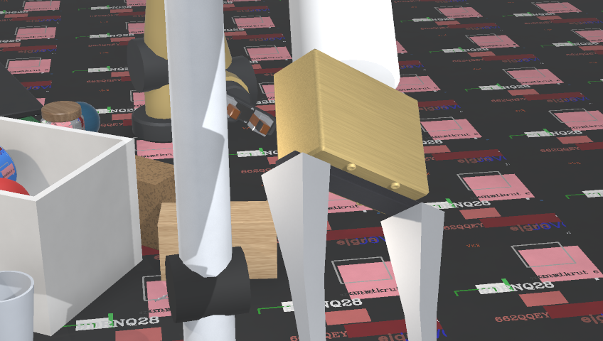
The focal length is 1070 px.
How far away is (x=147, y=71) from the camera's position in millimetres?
1717

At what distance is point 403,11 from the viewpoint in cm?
252.7

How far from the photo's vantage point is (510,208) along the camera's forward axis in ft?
5.031

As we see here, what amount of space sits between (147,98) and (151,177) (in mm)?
401

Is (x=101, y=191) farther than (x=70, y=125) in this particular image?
No

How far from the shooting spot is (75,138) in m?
1.352

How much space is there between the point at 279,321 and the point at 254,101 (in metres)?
0.506

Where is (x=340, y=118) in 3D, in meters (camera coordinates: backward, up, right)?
(-0.553, 0.027, 0.020)

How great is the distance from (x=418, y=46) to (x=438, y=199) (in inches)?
30.35

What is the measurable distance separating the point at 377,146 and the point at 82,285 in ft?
2.560

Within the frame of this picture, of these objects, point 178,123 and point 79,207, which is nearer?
point 178,123

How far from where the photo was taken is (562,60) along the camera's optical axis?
2177 millimetres

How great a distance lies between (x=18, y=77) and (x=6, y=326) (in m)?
1.042

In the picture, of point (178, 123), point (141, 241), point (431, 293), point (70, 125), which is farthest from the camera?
point (70, 125)

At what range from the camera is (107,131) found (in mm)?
1818

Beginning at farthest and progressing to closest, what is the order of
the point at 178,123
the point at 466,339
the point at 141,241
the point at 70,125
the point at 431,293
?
the point at 70,125, the point at 141,241, the point at 466,339, the point at 178,123, the point at 431,293

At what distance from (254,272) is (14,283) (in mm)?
304

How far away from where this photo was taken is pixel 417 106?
610 mm

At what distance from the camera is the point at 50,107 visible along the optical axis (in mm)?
1647

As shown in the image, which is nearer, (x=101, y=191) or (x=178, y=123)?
(x=178, y=123)

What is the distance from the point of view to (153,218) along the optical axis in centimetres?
140.2

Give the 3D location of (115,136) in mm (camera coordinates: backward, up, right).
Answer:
(-1333, 42, -231)

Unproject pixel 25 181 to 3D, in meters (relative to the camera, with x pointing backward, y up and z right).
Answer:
(-1.413, -0.014, -0.363)
